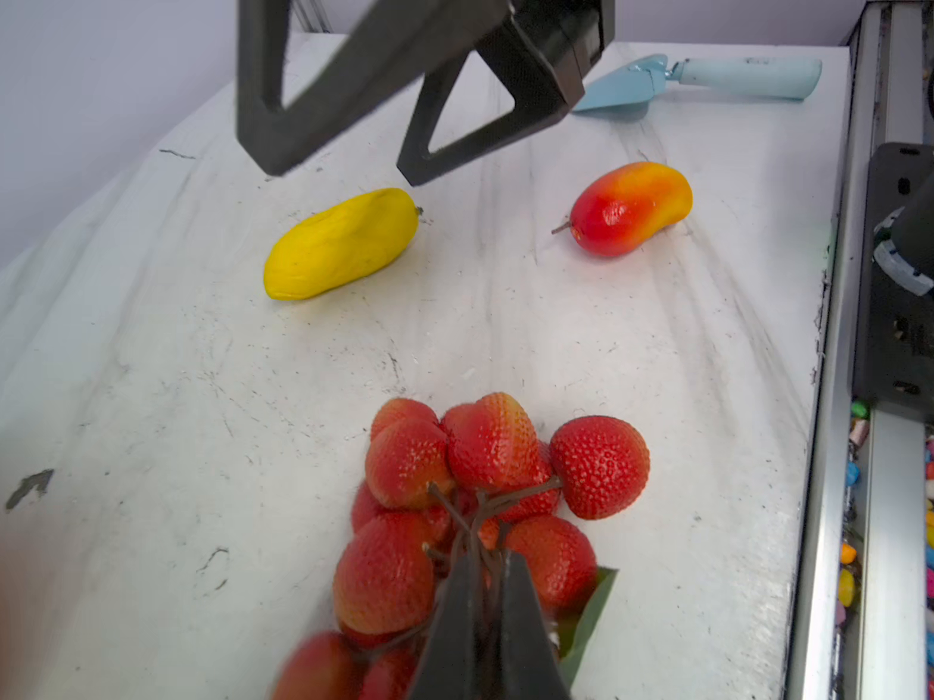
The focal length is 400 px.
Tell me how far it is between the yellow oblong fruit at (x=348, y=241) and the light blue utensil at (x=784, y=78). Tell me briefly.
Best guess: 364 millimetres.
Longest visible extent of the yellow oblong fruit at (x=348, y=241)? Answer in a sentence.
I'd say 121 millimetres.
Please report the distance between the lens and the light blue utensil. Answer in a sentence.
I'd estimate 322 millimetres.
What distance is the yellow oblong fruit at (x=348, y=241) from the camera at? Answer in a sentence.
I'd estimate 282 millimetres.
